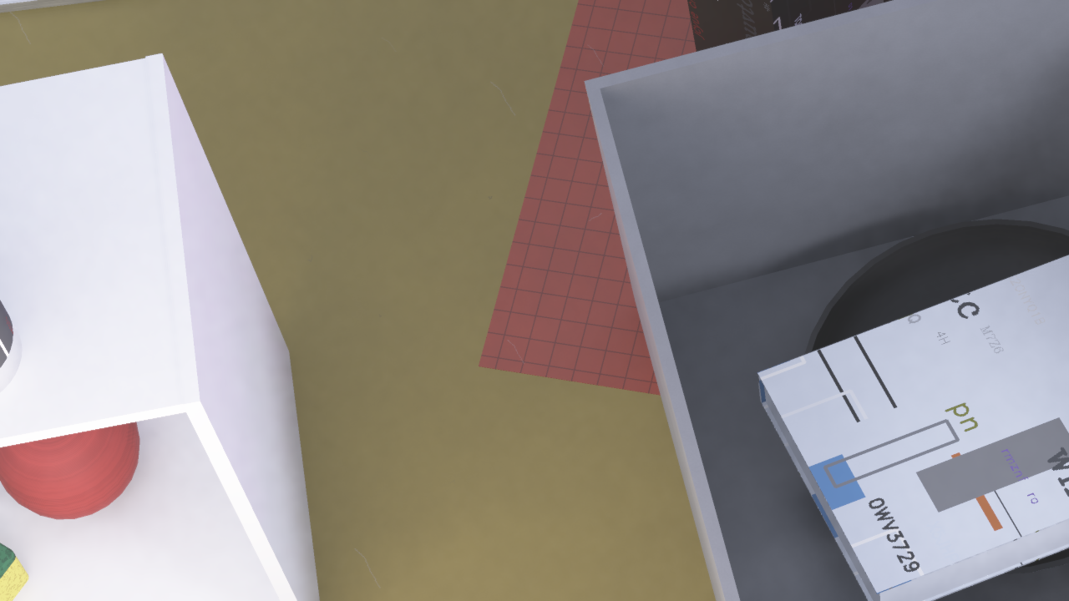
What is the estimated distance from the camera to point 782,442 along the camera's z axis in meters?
1.799

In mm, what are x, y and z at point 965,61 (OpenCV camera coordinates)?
(207, -115, 1706)

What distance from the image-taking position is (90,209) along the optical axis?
157.2 centimetres

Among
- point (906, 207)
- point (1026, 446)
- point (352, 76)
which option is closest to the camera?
point (1026, 446)

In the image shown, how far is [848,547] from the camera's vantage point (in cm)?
167.7

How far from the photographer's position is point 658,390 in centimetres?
182.5

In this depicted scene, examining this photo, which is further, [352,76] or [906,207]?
[352,76]

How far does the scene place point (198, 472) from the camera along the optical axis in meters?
1.830

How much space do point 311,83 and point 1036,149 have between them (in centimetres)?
40.4

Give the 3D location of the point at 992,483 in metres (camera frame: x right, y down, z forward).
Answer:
(0.215, 0.086, 1.671)

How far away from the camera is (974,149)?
70.11 inches

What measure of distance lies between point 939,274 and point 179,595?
41.8 cm

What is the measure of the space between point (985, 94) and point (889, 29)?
3.64 inches

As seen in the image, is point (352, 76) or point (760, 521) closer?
point (760, 521)

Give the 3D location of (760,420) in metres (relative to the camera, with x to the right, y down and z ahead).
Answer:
(0.115, 0.061, 1.806)

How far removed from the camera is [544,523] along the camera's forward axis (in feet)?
5.901

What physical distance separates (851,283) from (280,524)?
315 mm

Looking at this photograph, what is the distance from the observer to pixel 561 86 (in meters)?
1.919

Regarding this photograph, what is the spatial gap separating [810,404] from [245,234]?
0.355m

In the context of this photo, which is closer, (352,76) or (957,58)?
(957,58)

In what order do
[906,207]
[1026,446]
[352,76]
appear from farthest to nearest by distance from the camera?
[352,76] → [906,207] → [1026,446]

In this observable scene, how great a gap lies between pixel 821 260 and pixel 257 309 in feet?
0.975

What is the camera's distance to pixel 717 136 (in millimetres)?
1716
